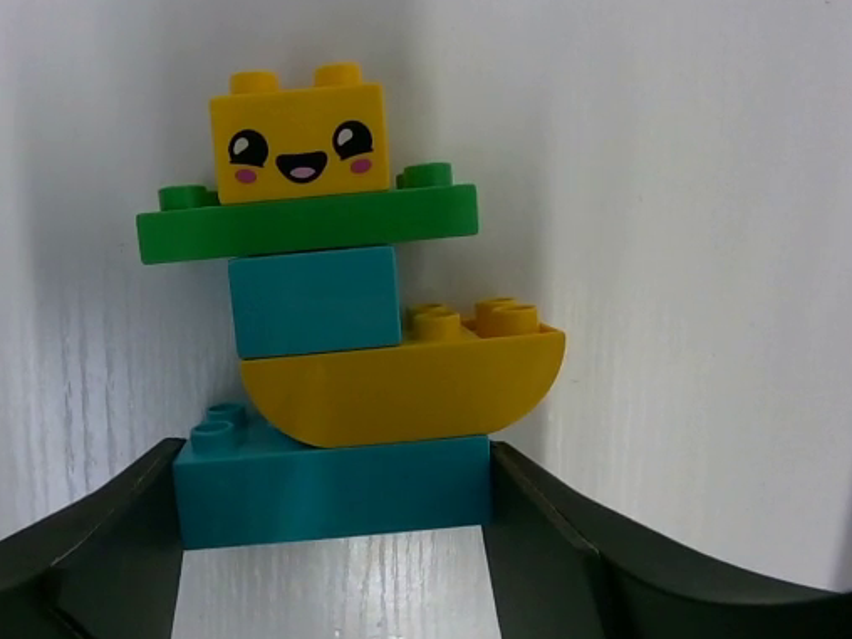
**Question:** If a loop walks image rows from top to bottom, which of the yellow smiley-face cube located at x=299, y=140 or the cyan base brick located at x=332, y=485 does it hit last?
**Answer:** the cyan base brick

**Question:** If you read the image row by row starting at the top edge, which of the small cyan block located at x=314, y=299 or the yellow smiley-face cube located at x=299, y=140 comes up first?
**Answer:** the yellow smiley-face cube

